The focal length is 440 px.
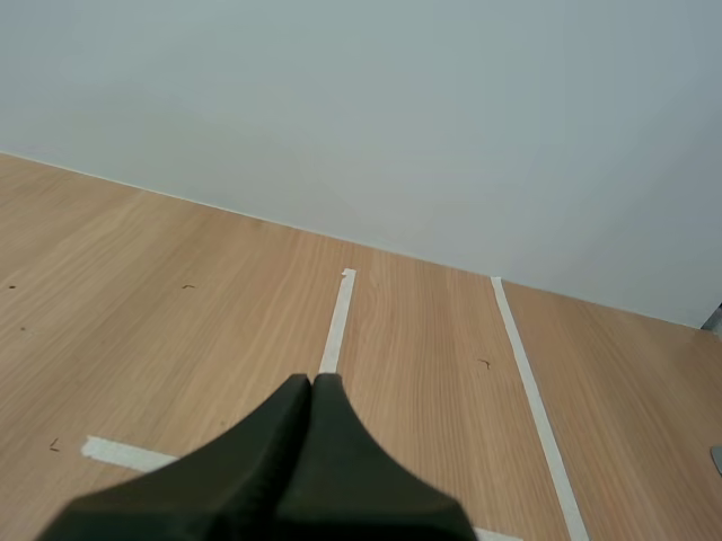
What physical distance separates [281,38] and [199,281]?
0.742 ft

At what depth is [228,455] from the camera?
6.8 centimetres

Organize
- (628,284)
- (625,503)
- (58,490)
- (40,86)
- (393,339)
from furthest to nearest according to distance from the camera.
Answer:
(628,284)
(40,86)
(393,339)
(625,503)
(58,490)

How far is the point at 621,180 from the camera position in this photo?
17.00 inches

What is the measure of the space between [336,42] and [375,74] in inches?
1.70

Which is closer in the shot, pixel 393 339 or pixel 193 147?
pixel 393 339

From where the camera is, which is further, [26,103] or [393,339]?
[26,103]

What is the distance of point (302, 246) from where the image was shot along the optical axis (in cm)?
45.9

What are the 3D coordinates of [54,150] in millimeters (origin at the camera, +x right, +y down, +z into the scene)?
(-336, -134, 467)

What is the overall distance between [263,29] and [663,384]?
1.599 ft

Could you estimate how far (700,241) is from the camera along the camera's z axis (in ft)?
1.506

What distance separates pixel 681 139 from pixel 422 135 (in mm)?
243

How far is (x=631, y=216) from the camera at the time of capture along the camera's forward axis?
17.73 inches

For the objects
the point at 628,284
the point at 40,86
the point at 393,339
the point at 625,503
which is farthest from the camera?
the point at 628,284

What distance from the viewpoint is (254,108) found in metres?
0.422

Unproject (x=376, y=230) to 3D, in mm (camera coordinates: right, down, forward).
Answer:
(11, -49, 482)

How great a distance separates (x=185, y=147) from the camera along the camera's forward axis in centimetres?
45.0

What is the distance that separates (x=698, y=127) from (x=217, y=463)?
50.0 cm

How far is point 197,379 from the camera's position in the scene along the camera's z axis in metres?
0.286

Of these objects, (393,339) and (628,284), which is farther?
(628,284)

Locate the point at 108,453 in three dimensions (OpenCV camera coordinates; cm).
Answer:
(-13.7, 9.6, 23.1)

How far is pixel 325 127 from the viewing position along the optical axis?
1.399 ft

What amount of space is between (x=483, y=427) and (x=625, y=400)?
0.152 m
